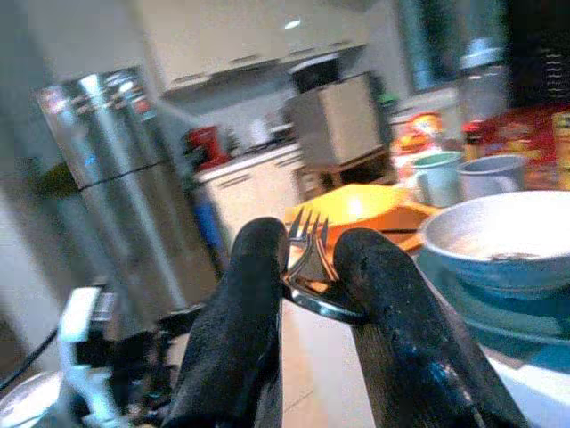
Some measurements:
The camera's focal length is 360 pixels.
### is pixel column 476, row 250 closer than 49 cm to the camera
Yes.

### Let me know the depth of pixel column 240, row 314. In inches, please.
Approximately 2.4 in.

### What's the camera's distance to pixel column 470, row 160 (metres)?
Approximately 0.650 m.

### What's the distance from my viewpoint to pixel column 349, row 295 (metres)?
Approximately 0.084 m.

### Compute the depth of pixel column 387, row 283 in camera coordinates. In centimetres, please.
Approximately 6.9 cm.

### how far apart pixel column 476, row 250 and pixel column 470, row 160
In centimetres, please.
Approximately 32.2 cm.

